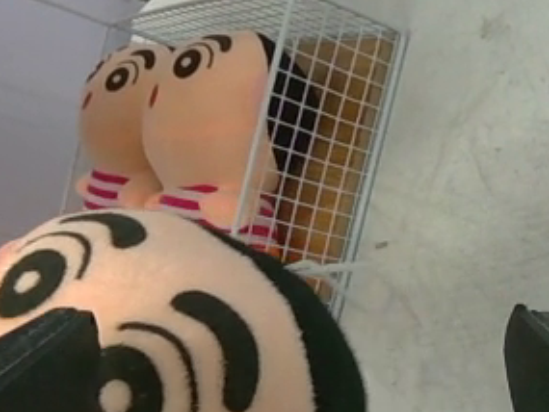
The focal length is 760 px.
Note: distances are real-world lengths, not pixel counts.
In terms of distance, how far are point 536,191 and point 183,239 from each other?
211 mm

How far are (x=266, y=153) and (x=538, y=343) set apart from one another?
1.022ft

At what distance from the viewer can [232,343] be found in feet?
0.537

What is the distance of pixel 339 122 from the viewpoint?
18.15 inches

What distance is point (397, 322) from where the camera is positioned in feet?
1.313

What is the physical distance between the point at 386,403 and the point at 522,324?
10.52 inches

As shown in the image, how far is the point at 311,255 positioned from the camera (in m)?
0.436

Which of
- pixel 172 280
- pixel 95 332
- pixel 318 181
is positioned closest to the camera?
pixel 95 332

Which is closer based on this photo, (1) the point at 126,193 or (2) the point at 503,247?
(2) the point at 503,247

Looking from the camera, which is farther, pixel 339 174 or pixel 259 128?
pixel 339 174

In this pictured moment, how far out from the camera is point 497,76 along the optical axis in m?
0.374

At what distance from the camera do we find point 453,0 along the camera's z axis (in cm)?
41.3

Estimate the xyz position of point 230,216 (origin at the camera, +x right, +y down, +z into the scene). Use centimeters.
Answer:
(-2.4, 0.6, 42.6)

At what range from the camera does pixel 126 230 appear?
0.184 m

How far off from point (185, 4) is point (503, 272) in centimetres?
28.8

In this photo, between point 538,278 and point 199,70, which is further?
point 199,70

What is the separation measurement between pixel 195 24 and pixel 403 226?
0.251 metres

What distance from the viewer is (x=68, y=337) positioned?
13.3cm

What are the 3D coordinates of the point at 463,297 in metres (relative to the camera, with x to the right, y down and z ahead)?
(0.092, 0.044, 0.365)

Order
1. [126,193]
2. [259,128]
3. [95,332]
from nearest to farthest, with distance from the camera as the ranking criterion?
[95,332]
[259,128]
[126,193]

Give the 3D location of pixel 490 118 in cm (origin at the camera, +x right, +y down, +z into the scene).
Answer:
(10.7, -4.3, 37.3)

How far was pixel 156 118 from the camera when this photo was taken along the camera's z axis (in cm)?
45.1

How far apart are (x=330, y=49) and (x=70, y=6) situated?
1.477 ft
